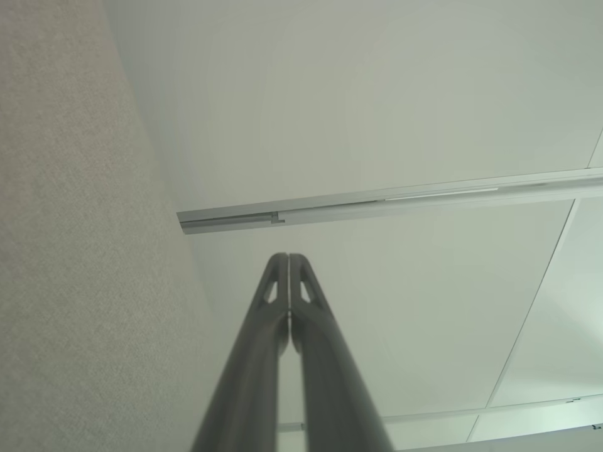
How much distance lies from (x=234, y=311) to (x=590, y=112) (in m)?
0.934

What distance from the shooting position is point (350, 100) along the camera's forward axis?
1.876ft

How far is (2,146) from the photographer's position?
16.1 centimetres

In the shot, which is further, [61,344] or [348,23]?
[348,23]

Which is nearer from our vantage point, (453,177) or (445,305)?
(453,177)

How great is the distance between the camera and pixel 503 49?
54.3cm

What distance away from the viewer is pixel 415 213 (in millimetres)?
663

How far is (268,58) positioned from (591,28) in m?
0.583

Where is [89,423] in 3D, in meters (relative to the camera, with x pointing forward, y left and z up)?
(0.203, 0.144, -0.135)

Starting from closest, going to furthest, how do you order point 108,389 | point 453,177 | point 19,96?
1. point 19,96
2. point 108,389
3. point 453,177

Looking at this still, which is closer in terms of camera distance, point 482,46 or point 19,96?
point 19,96

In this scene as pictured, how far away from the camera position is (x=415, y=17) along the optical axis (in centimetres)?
51.0

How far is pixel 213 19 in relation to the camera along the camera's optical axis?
496mm

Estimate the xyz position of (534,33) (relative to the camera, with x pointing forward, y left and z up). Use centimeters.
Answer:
(53.1, -41.3, 34.1)

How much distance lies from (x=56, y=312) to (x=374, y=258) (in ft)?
2.210

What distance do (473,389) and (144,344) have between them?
1196 millimetres

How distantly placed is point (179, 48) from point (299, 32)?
0.209 metres

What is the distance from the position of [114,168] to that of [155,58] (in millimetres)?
370

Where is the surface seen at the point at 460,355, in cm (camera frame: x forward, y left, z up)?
(99.0, -49.7, -40.6)

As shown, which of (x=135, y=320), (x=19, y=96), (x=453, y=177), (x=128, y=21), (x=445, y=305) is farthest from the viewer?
(x=445, y=305)

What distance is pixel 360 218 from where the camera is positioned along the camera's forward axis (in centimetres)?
68.6

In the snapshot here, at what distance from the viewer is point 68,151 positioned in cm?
21.2

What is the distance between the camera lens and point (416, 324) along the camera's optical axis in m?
0.901
